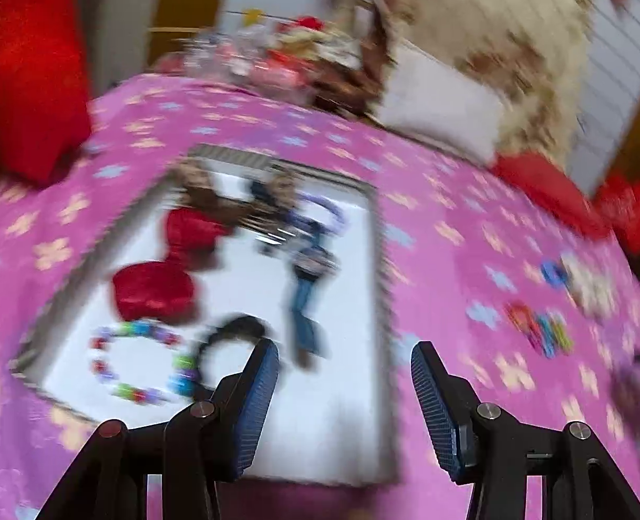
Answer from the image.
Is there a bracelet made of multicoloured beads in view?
Yes, there is.
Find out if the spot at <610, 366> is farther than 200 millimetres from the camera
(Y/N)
Y
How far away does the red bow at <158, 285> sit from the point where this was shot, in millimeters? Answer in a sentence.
The image puts the red bow at <158, 285> at a depth of 206 millimetres.
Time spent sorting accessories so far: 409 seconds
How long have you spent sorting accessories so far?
I have spent 409 seconds sorting accessories so far.
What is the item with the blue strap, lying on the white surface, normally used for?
Telling the time.
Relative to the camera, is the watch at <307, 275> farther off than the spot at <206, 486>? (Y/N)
Y
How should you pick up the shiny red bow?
Gently, without crushing its loops.
